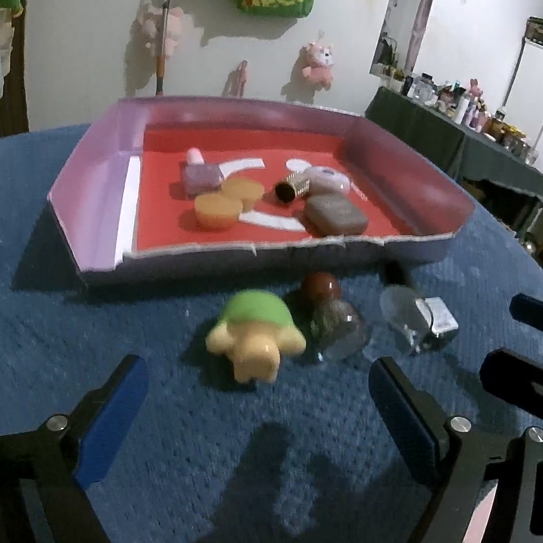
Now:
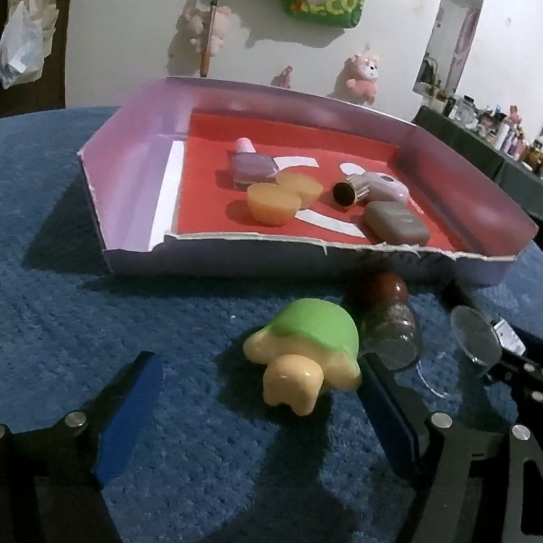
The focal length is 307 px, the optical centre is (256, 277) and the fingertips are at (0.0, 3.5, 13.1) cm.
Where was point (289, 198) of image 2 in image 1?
[232, 205]
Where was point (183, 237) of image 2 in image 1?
[138, 255]
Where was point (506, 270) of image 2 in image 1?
[451, 245]
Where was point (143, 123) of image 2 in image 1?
[102, 145]
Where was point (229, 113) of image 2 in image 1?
[180, 124]
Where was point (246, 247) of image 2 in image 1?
[190, 257]
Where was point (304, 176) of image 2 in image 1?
[247, 180]
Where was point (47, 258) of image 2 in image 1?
[32, 280]
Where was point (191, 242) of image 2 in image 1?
[144, 259]
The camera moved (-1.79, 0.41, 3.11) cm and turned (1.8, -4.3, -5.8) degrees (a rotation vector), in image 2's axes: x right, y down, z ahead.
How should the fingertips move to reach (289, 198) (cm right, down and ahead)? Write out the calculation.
Same point in image 1: (232, 205)
Lens distortion: small
With the camera's turn undone = (232, 205) rotated by (-1.8, 4.3, 5.8) degrees = (262, 214)
Parallax in x = 262 − 289 = -27 px
Pixels from centre = 262 − 256 = 6 px
Depth = (focal length × move right − pixels from centre × move ahead) ÷ parallax = (307 × (-1.79) − 6 × 3.11) ÷ (-27) = (-549.53 − 18.66) ÷ (-27) = -568.19 ÷ (-27) = 21.0 cm
Right of the camera = (x − centre x) × depth ÷ focal length = (289 − 256) × 21.0 ÷ 307 = 2.3 cm
Down from the camera = (y − centre y) × depth ÷ focal length = (198 − 277) × 21.0 ÷ 307 = -5.4 cm
From the fingertips = (right, down, depth) − fingertips = (2.3, -5.4, 21.0) − (0.0, 3.5, 13.1) = (2.3, -8.9, 7.9) cm
Between the fingers? no
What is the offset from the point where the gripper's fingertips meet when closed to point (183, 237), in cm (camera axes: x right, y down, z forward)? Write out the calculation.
Same point in image 1: (138, 255)
Lens distortion: too large to triangulate
Depth by eye ≈ 12.1 cm
Right of the camera = (x − centre x) × depth ÷ focal length = (183 − 256) × 12.1 ÷ 307 = -2.9 cm
Down from the camera = (y − centre y) × depth ÷ focal length = (237 − 277) × 12.1 ÷ 307 = -1.6 cm
From the fingertips = (right, down, depth) − fingertips = (-2.9, -1.6, 12.1) − (0.0, 3.5, 13.1) = (-2.9, -5.1, -1.0) cm
Between the fingers? no
